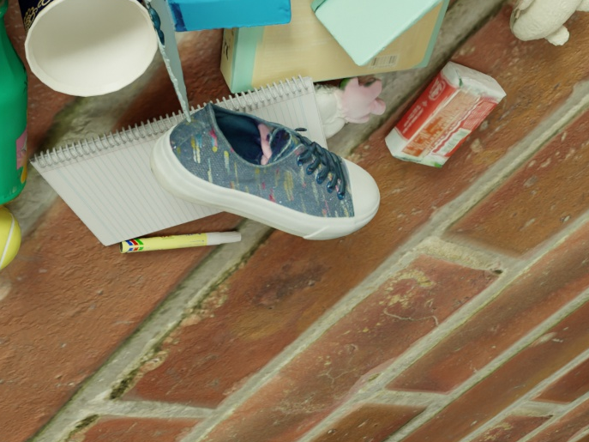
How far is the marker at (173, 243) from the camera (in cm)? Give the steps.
Opposite edges: (120, 246), (241, 236)
Real span across the line of sight ≈ 13.0 cm
Span in pixels = √((241 - 120)² + (246 - 236)²) = 121 px
Focal length ≈ 790 px
Depth = focal length × real span / span in pixels = 790 × 13.0 / 121 = 84.9 cm
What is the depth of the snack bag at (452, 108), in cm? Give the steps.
Opposite edges: (481, 72), (404, 160)
Real span across the line of sight ≈ 12.3 cm
Span in pixels = √((481 - 404)² + (160 - 72)²) = 117 px
Depth = focal length × real span / span in pixels = 790 × 12.3 / 117 = 83.1 cm
